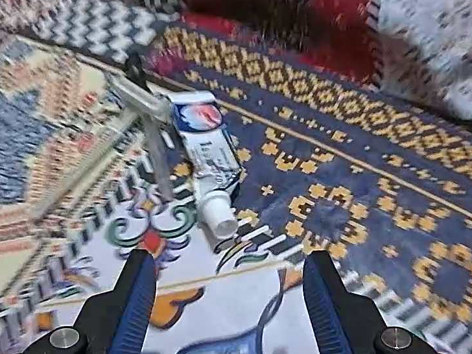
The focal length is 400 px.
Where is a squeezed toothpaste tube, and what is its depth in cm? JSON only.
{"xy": [202, 131], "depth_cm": 22.7}
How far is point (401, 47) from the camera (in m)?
0.268
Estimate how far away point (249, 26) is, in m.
0.361
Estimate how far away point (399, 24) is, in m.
0.262
